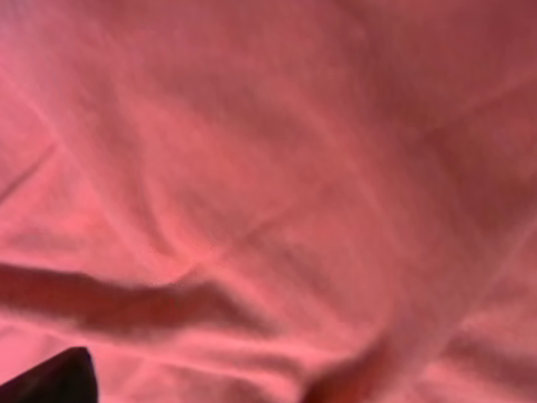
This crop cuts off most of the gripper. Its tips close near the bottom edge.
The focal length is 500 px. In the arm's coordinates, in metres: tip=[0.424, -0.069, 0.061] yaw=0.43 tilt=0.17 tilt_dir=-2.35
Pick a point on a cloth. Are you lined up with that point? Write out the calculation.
Cloth: at (315, 168)
Spot straight below the gripper: (362, 211)
Offset right in the picture ≈ -0.014 m
Offset up in the picture ≈ 0.014 m
Picture right, in the arm's axes = (cos(yaw), sin(yaw)) = (cos(0.43), sin(0.43)) = (0.909, 0.417)
Picture up, in the arm's axes = (-sin(yaw), cos(yaw)) = (-0.417, 0.909)
Move = offset right · picture right + offset up · picture up = -0.014 · (0.909, 0.417) + 0.014 · (-0.417, 0.909) = (-0.019, 0.007) m
Goal = tip + move = (0.424, -0.069) + (-0.019, 0.007) = (0.405, -0.062) m
Distance to move = √((-0.019)² + 0.007²) = 0.02025 m
Lined up (within 0.02 m)? 0.02025 ≥ 0.02, so no
